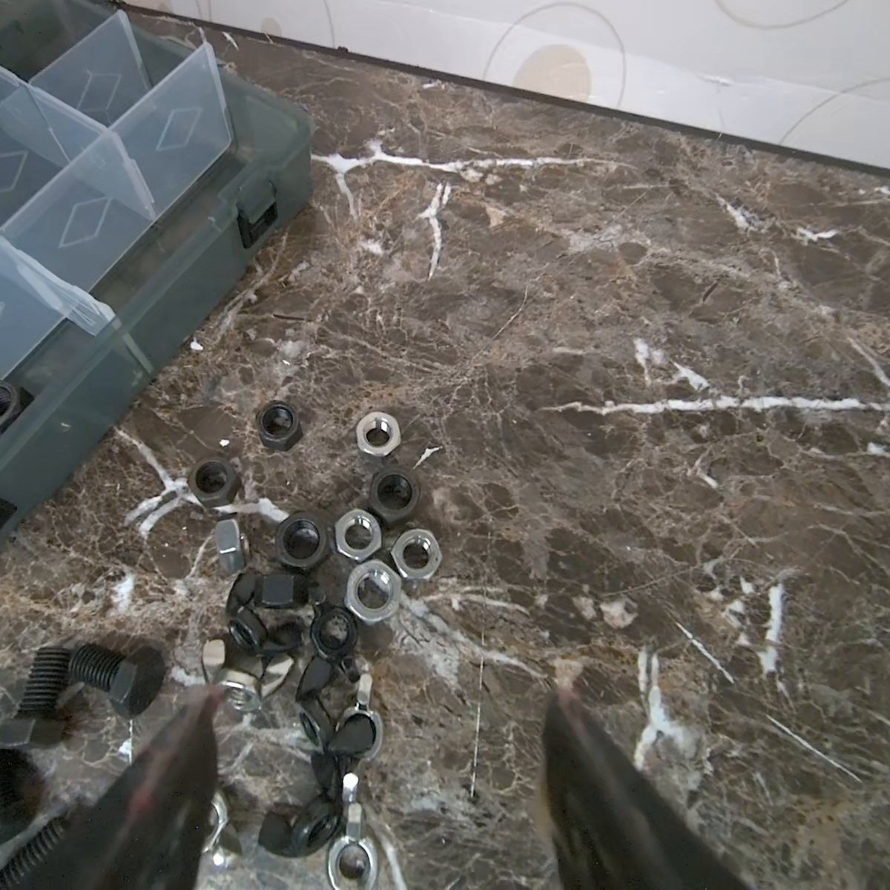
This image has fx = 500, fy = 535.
Is the black screw at x=35, y=724 to the gripper's left or to its right?
Left.

Check whether the end effector's approach axis comes within 0.03 m of the silver nut at x=357, y=526. (yes/no)
No.

How far should I advance the hand so its fingertips are level with the black screw at x=35, y=724?
Around 0.059 m.

